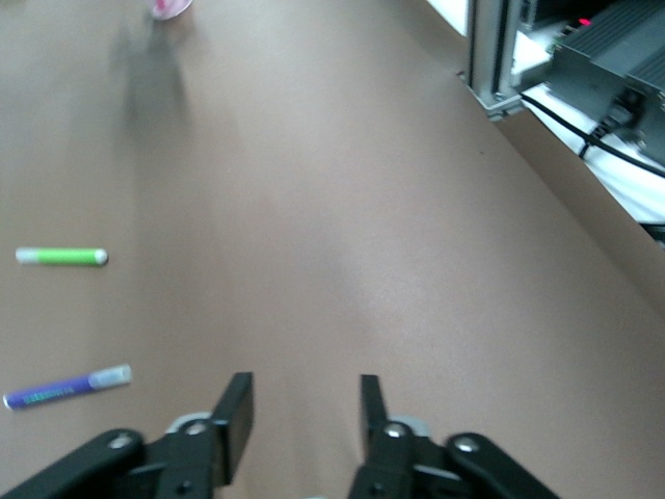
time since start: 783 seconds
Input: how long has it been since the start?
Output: 783 seconds
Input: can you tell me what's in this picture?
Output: a black robot gripper is over a tan surface with a green marker and a purple one on the left, and some metal equipment with black cables at the top right.
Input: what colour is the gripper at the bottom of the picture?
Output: mostly black
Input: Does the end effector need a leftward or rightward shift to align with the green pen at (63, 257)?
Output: left
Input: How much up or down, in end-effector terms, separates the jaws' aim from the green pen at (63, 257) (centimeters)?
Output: 1.7 cm up
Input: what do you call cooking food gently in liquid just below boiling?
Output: simmering
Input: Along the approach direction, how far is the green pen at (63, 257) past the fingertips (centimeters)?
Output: 30.8 cm
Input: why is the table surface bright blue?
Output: the table surface isn't blue, it's a brownish tan.
